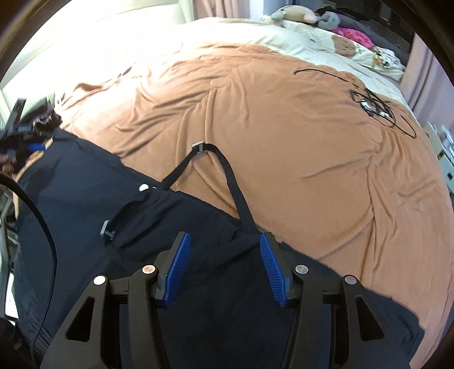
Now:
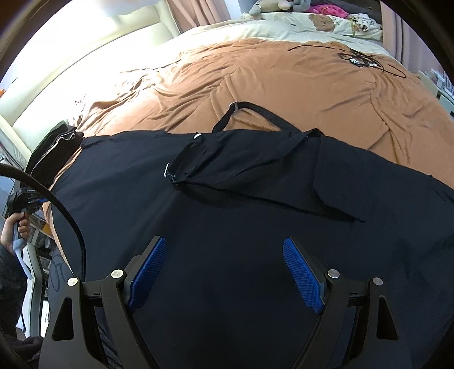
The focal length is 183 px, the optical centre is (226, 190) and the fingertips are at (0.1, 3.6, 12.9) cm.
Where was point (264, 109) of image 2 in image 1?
[229, 166]
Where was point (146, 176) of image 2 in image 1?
[89, 219]
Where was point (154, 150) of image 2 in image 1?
[104, 184]
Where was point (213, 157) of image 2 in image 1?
[148, 231]
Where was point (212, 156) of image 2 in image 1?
[147, 230]
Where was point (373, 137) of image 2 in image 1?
[350, 231]
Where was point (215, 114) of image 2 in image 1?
[175, 152]
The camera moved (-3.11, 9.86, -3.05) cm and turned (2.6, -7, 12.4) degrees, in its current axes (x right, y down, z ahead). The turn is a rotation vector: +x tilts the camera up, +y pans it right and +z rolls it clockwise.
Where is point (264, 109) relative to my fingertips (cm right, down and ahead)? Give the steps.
In image 1: (229, 166)
Lens distortion: too large to triangulate
Depth: about 26.0 cm
Right of the camera: about 5.9 cm
Down from the camera: about -12.6 cm
Offset = (right, down, depth) - fingertips = (5.9, -12.6, 26.0) - (0.1, 3.6, 12.9) = (5.8, -16.2, 13.1) cm
Would the fingertips close on that exact spot? no
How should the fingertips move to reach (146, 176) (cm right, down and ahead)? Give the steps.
In image 1: (89, 219)
Lens distortion: too large to triangulate
Depth: about 23.6 cm
Right of the camera: about -11.1 cm
Down from the camera: about -1.9 cm
Offset = (right, down, depth) - fingertips = (-11.1, -1.9, 23.6) - (0.1, 3.6, 12.9) = (-11.2, -5.5, 10.7) cm
Would the fingertips close on that exact spot? no
